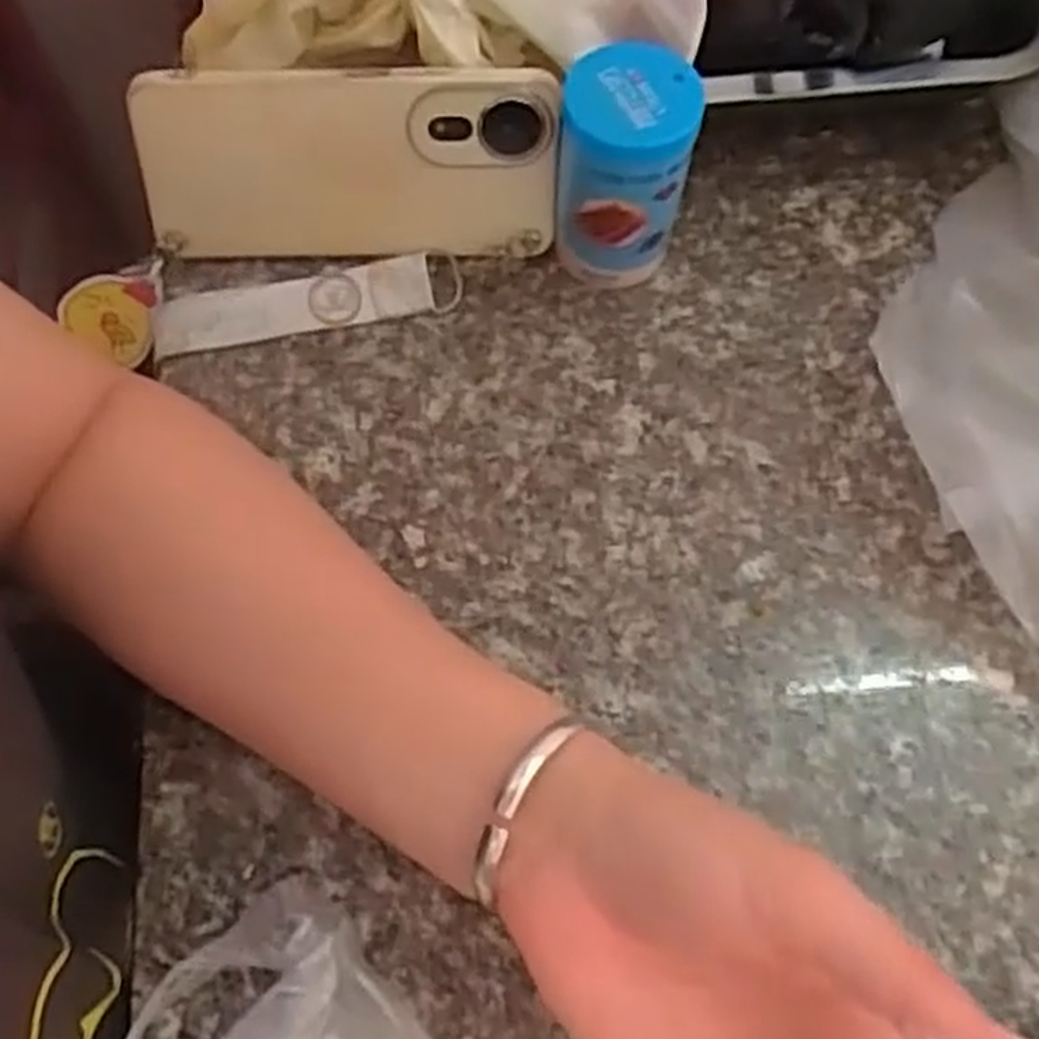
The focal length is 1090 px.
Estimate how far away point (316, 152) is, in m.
0.427
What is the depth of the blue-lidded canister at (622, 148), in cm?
41.9
